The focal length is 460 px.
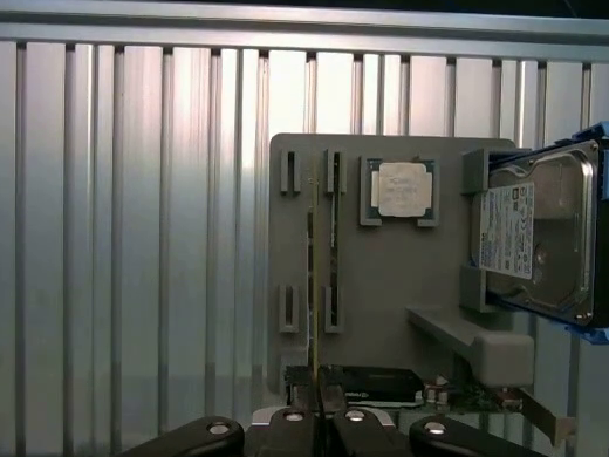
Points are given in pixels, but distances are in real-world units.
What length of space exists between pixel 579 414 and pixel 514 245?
208mm

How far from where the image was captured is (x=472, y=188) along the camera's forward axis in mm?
368

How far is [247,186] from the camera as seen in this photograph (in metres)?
0.385

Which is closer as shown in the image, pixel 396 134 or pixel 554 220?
pixel 554 220

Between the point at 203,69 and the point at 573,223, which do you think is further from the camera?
the point at 203,69

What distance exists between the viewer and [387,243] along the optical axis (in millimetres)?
380

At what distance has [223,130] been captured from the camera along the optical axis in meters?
0.383

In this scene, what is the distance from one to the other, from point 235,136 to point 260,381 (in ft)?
0.677

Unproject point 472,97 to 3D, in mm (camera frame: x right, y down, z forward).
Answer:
(142, -111, 397)

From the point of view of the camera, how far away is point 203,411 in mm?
381

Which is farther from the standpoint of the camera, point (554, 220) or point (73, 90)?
point (73, 90)

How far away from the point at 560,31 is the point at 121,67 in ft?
1.219

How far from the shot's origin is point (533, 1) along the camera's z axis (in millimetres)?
1220

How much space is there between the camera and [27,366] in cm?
37.0

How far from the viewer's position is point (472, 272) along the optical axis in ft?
1.196

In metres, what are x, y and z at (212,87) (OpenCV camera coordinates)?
(-0.077, -0.118, 0.384)

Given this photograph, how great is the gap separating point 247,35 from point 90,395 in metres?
0.326

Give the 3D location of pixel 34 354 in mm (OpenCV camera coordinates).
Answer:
(-224, 105, 370)

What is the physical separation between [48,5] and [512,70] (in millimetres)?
388

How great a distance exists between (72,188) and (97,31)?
0.130 m

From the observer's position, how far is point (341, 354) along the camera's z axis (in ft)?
1.227
